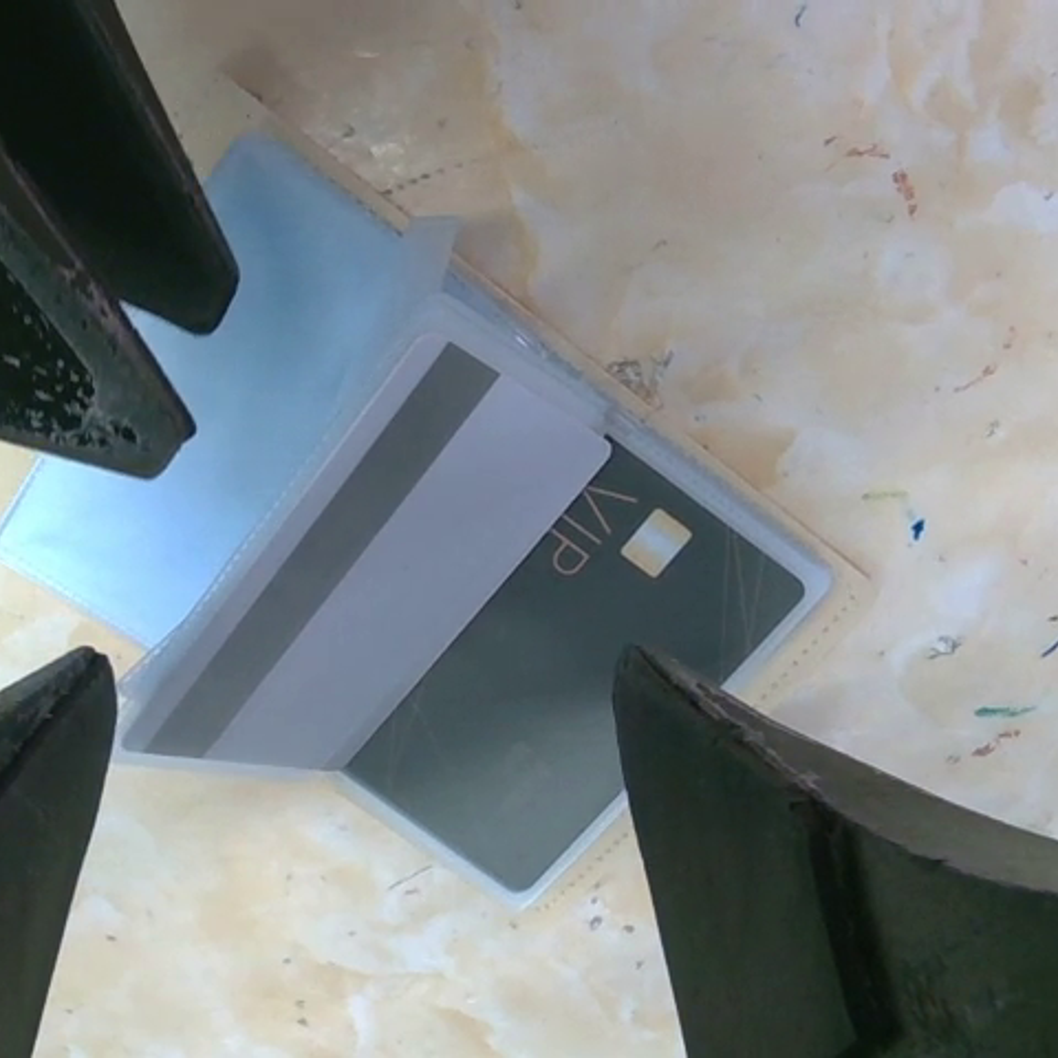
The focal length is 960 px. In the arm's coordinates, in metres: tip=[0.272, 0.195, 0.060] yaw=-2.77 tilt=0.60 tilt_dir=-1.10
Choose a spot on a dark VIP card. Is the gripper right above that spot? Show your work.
Dark VIP card: pixel (488, 759)
Where the gripper would land: (373, 616)
Gap right in the picture ≈ 0.023 m
Gap up in the picture ≈ -0.035 m
Picture right, in the arm's axes = (cos(yaw), sin(yaw)) = (cos(-2.77), sin(-2.77)) = (-0.932, -0.363)
Picture up, in the arm's axes = (-sin(yaw), cos(yaw)) = (0.363, -0.932)
Move = gap right · picture right + gap up · picture up = 0.023 · (-0.932, -0.363) + (-0.035) · (0.363, -0.932) = (-0.034, 0.024) m
Goal = tip + move = (0.272, 0.195) + (-0.034, 0.024) = (0.238, 0.219) m
Length of the move = √((-0.034)² + 0.024²) = 0.042 m
Lined up (within 0.02 m)? 0.042 ≥ 0.02, so no
